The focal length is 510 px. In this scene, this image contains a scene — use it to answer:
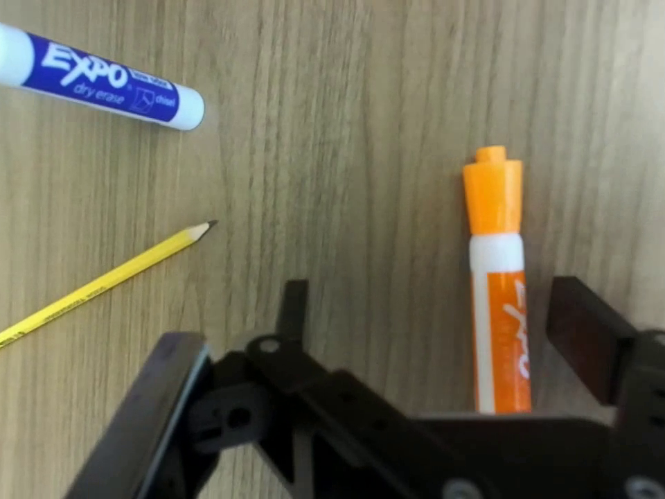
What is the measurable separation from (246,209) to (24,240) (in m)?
0.13

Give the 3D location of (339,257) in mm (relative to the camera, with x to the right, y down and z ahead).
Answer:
(3, 3, 200)

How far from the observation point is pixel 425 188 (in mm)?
185

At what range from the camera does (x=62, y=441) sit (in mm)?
264

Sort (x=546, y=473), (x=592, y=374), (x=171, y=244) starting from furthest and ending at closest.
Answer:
1. (x=171, y=244)
2. (x=592, y=374)
3. (x=546, y=473)

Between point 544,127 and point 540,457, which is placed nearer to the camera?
point 540,457

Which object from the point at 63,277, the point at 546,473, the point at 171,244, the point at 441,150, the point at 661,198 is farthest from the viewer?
the point at 63,277

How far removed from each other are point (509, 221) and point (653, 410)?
0.292ft

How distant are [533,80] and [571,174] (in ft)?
0.11

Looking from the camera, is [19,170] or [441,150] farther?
[19,170]

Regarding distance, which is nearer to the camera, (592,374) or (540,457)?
(540,457)

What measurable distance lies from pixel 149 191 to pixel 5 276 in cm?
10.7

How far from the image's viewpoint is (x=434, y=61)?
0.18 meters

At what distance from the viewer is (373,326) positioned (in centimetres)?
19.6

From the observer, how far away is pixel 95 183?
0.25 meters

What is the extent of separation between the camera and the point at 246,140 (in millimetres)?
213

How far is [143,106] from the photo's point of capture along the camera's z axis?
0.19m

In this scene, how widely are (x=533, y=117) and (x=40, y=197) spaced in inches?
9.21

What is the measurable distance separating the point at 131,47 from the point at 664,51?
211 mm

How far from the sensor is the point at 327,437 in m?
0.09

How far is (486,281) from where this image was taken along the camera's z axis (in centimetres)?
16.8

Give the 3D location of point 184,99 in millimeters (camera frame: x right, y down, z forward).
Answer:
(-60, -61, 209)

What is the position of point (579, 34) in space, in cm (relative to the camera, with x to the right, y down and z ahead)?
(8.0, -6.9, 16.2)
